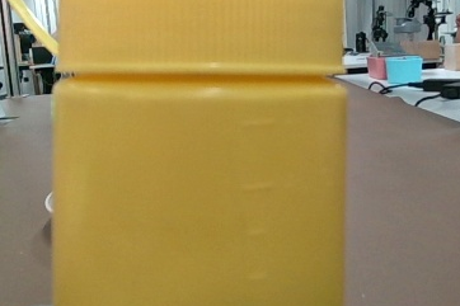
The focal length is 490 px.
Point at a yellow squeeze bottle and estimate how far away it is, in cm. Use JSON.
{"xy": [200, 175], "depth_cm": 7.9}
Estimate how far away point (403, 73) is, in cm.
147.3
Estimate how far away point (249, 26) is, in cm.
8.2
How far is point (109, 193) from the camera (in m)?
0.082
